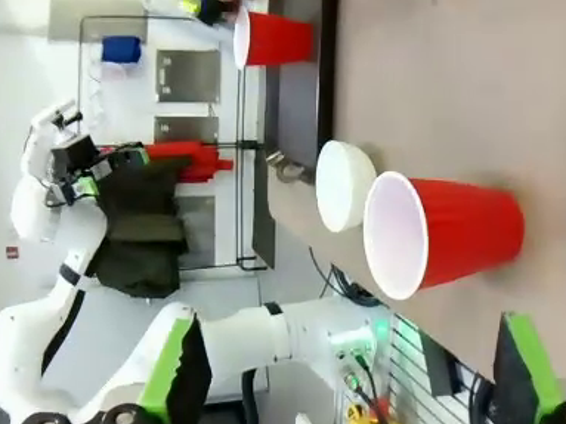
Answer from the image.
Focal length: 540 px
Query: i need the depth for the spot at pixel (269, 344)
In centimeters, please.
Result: 93.7 cm
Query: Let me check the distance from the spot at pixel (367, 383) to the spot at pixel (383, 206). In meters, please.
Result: 0.596 m
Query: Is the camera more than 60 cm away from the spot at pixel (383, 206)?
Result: no
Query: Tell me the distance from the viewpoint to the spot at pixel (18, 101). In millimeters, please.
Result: 3379 mm
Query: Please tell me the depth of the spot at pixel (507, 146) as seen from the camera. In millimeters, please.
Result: 419 mm
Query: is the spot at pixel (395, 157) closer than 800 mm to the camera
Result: yes
